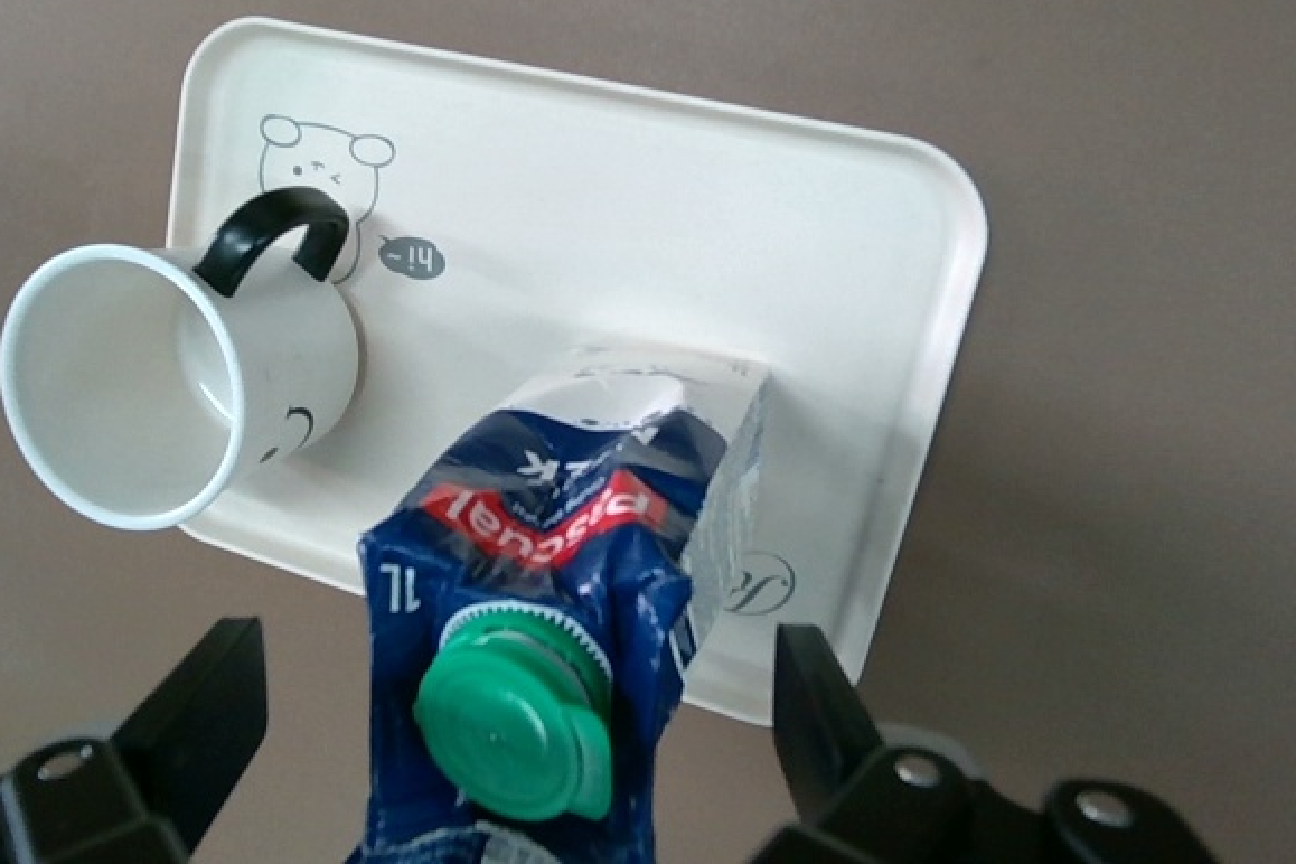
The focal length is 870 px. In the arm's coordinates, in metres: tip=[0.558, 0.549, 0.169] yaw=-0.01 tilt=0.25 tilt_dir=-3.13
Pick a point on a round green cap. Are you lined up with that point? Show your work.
Round green cap: pixel (513, 706)
Going straight down, the gripper lands at: (528, 645)
Error right in the image ≈ 0.007 m
Error up in the image ≈ 0.006 m, ignoring height (the point only appears below the landing spot because of the viewpoint)
Image right, in the arm's axes = (cos(yaw), sin(yaw)) = (cos(-0.01), sin(-0.01)) = (1.000, -0.010)
Image up, in the arm's axes = (-sin(yaw), cos(yaw)) = (0.010, 1.000)
Move = error right * image right + error up * image up = 0.007 * (1.000, -0.010) + 0.006 * (0.010, 1.000) = (0.007, 0.006) m
Target = tip + move = (0.558, 0.549) + (0.007, 0.006) = (0.565, 0.555) m
Distance to move = sqrt(0.007^2 + 0.006^2) = 0.009 m
Lined up (within 0.02 m)? 0.009 < 0.02, so yes
